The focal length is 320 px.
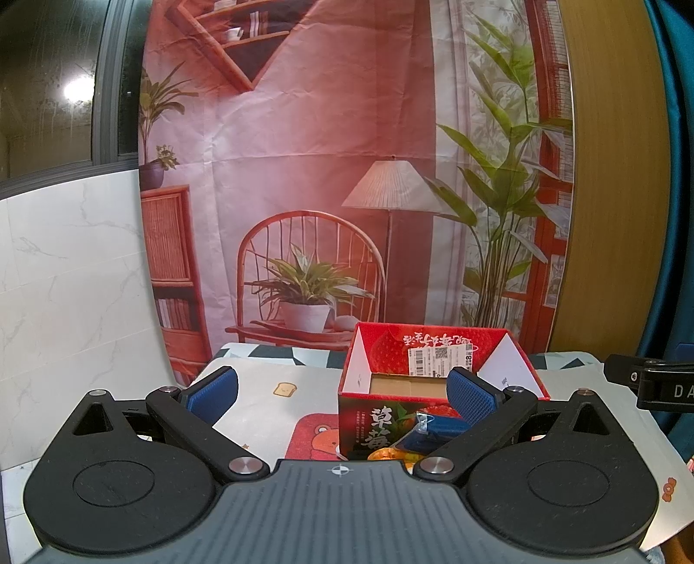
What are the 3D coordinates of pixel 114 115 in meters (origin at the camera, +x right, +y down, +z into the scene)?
(-0.895, -0.701, 0.901)

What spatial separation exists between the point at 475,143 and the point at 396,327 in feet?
1.588

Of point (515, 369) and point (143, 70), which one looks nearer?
point (515, 369)

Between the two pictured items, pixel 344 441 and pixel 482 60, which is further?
pixel 482 60

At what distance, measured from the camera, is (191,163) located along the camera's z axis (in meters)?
0.782

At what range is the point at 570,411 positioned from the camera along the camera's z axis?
0.072 meters

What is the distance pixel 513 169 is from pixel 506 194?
0.067 metres

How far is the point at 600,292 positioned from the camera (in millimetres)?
673

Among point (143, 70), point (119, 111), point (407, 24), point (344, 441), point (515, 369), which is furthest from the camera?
point (119, 111)

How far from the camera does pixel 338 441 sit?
0.494m

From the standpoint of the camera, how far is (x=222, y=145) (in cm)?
75.8

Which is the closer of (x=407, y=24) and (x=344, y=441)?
(x=344, y=441)

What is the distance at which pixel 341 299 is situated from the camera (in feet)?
2.845

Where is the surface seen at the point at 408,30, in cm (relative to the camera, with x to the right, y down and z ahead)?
(16.7, -64.8, 59.2)

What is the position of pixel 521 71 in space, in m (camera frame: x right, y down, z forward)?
(0.456, -0.559, 0.583)

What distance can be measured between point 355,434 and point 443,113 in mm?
708

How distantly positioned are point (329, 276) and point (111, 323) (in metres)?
0.847

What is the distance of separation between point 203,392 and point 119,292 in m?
1.160

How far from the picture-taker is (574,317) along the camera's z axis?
0.746 meters

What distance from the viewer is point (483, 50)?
58.1 cm

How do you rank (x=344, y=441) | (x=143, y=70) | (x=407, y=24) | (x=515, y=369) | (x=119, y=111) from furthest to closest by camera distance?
(x=119, y=111) → (x=143, y=70) → (x=407, y=24) → (x=515, y=369) → (x=344, y=441)

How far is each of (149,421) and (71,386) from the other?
1.267 m

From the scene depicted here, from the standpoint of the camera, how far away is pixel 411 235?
0.782 meters
